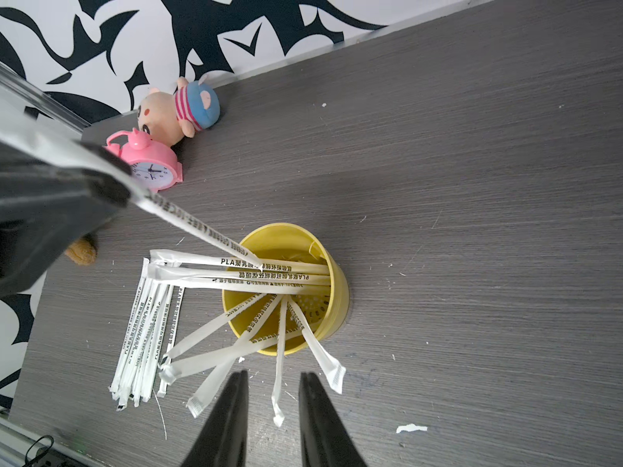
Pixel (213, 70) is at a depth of fifty-five centimetres.
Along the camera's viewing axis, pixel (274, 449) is thirty-five centimetres out.
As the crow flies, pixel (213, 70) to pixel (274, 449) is sixty-six centimetres.
